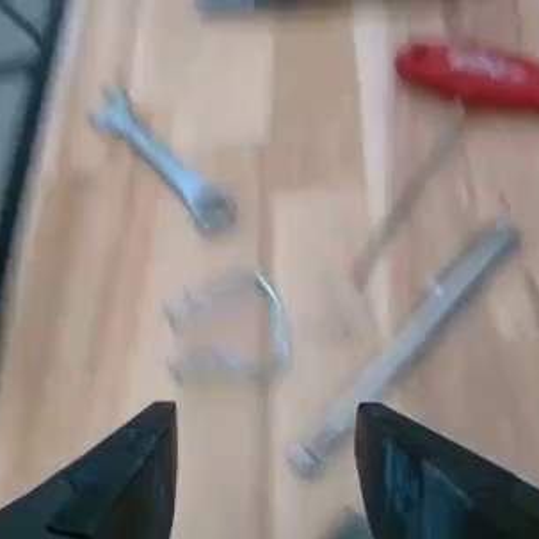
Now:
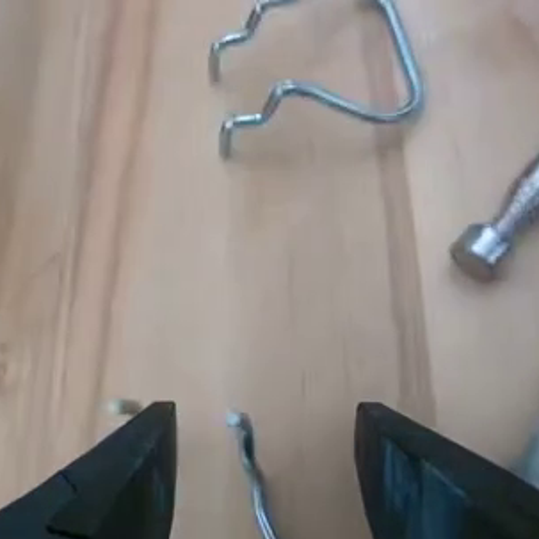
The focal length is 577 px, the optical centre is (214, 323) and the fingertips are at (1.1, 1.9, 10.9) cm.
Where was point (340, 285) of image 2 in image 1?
[228, 470]
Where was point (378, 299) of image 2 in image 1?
[247, 481]
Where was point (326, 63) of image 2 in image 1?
[236, 331]
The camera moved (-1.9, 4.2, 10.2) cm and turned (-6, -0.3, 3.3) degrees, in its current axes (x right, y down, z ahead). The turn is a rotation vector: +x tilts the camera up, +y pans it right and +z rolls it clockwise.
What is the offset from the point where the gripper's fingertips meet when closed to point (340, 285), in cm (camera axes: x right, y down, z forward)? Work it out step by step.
Match in image 1: (228, 470)
Lens distortion: small
Corrected for the turn = (228, 470) rotated by (6, 0.3, -3.3) degrees = (237, 406)
Shift in y = 406 - 285 = 121 px
Pixels from centre = 406 - 323 = 83 px
Depth = (focal length · move down - pixels from centre · move ahead) / shift = (577 · 4.2 - 83 · 10.2) / 121 = (2423.4 - 846.6) / 121 = 1576.8 / 121 = 13.0 cm
Right of the camera = (x - centre x) · depth / focal length = (340 - 214) · 13.0 / 577 = 2.8 cm
Down from the camera = (y - centre y) · depth / focal length = (285 - 323) · 13.0 / 577 = -0.9 cm
From the fingertips = (right, down, depth) - fingertips = (2.8, -0.9, 13.0) - (1.1, 1.9, 10.9) = (1.7, -2.8, 2.1) cm
Is that point where the fingertips would close? no
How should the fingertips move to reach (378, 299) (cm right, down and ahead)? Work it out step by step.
Match in image 1: (247, 481)
Lens distortion: small
Corrected for the turn = (247, 481) rotated by (6, 0.3, -3.3) degrees = (256, 416)
Shift in x = 256 - 378 = -122 px
Pixels from centre = 256 - 214 = 42 px
Depth = (focal length · move right - pixels from centre · move ahead) / shift = (577 · (-1.9) - 42 · 10.2) / (-122) = (-1096.3 - 428.4) / (-122) = -1524.7 / (-122) = 12.5 cm
Right of the camera = (x - centre x) · depth / focal length = (378 - 214) · 12.5 / 577 = 3.6 cm
Down from the camera = (y - centre y) · depth / focal length = (299 - 323) · 12.5 / 577 = -0.5 cm
From the fingertips = (right, down, depth) - fingertips = (3.6, -0.5, 12.5) - (1.1, 1.9, 10.9) = (2.5, -2.4, 1.6) cm
Is that point where the fingertips would close? no
